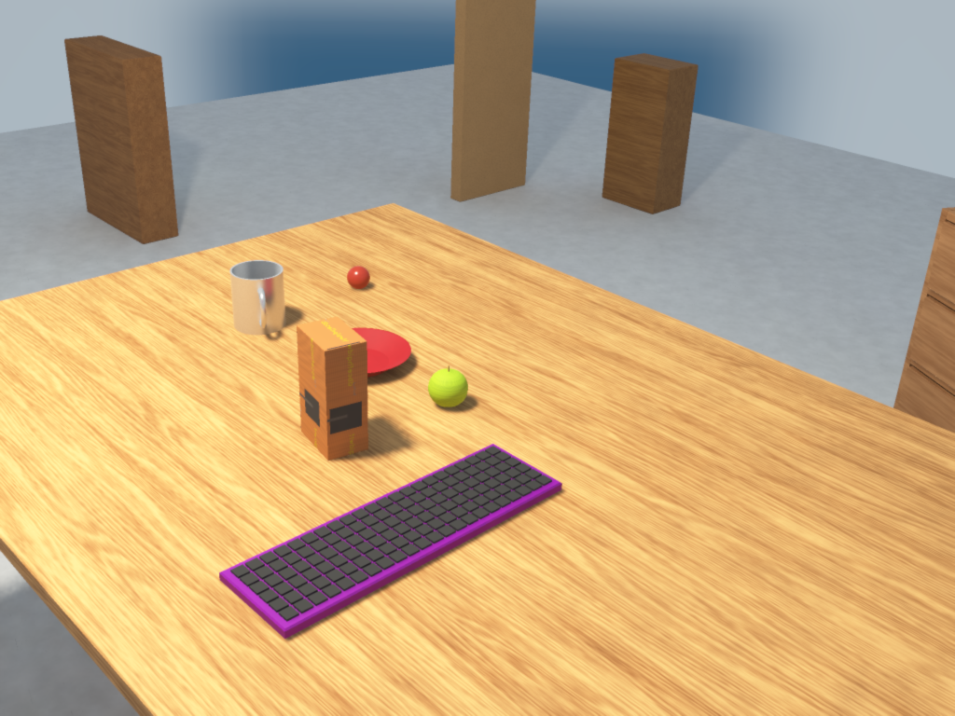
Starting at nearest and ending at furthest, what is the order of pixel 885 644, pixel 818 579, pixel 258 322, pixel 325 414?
pixel 885 644, pixel 818 579, pixel 325 414, pixel 258 322

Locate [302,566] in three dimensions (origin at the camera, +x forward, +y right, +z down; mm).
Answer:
(1214, -199, 238)

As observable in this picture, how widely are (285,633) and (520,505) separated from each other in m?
0.355

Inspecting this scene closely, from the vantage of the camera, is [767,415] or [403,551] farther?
[767,415]

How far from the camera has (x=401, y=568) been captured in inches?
48.21

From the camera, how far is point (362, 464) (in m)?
1.440

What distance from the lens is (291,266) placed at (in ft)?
6.757

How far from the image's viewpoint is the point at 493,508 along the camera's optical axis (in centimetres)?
133.0

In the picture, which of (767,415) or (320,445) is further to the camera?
(767,415)

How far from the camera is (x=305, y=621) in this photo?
3.743 feet

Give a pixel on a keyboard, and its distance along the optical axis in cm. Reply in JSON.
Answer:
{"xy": [385, 539], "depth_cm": 127.0}

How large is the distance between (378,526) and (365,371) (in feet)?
0.748

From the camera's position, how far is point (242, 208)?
15.322 ft

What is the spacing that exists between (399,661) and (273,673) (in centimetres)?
12.9

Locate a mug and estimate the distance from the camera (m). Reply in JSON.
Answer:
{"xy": [257, 296], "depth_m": 1.753}

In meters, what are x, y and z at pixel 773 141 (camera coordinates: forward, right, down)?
(6.010, 1.671, -1.224)

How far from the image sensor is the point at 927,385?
7.598 feet

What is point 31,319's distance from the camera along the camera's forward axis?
1.806 meters

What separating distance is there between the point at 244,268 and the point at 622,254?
2723 mm
